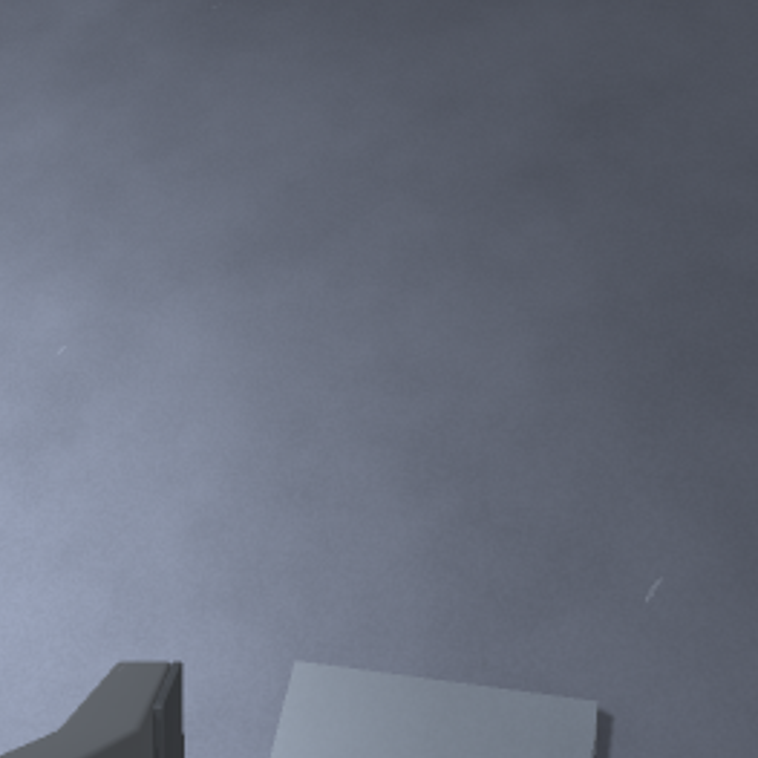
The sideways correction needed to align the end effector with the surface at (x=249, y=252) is five centimetres to the left.
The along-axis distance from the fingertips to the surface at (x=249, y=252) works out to thirteen centimetres.
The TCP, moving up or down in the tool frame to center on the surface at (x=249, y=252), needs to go six centimetres up.
